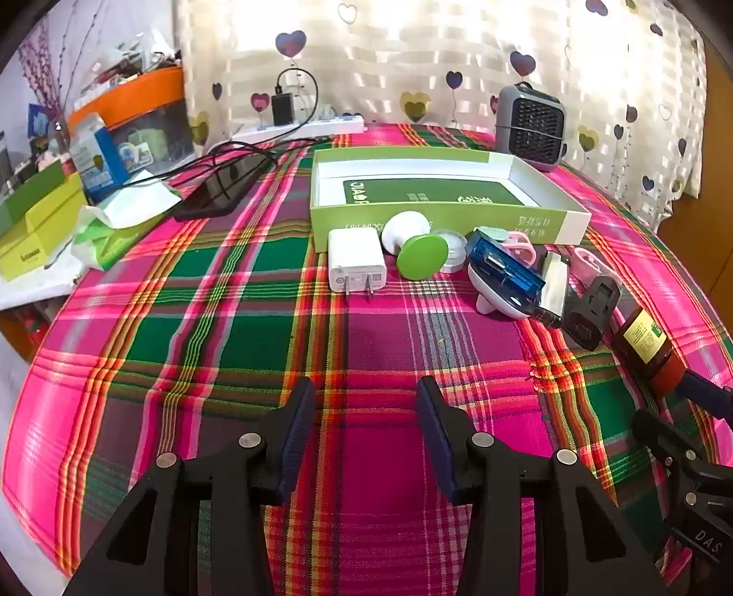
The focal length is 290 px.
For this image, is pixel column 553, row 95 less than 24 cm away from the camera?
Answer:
no
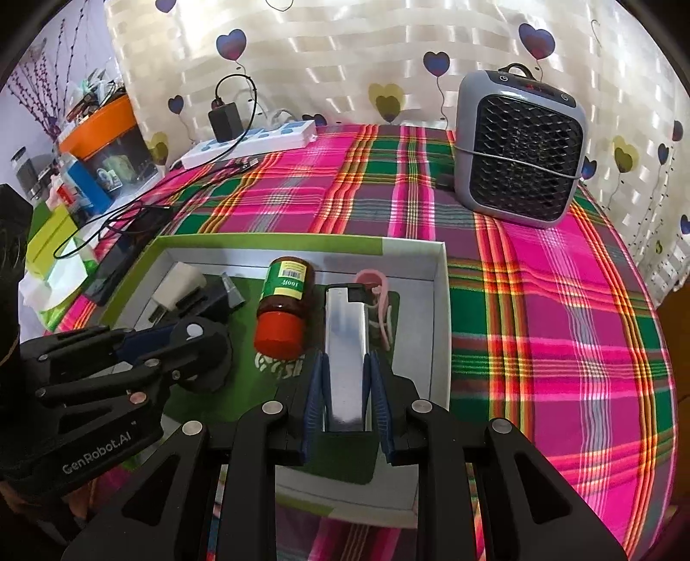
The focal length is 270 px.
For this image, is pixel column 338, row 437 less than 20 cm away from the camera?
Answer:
yes
